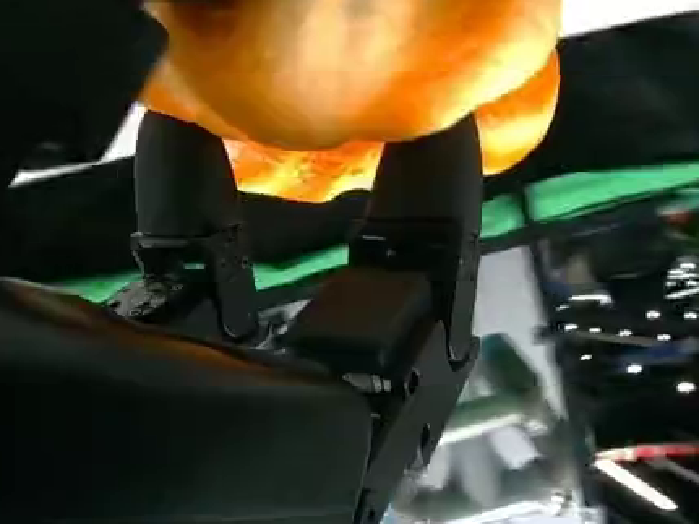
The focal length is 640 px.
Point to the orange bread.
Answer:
(354,20)

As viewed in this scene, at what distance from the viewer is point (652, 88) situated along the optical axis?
0.731 meters

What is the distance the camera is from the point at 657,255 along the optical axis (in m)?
3.091

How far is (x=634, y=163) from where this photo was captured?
2.555 feet

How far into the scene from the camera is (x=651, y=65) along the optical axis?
0.714 meters

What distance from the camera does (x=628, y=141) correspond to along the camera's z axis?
762 mm

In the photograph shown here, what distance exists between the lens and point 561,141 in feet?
2.410
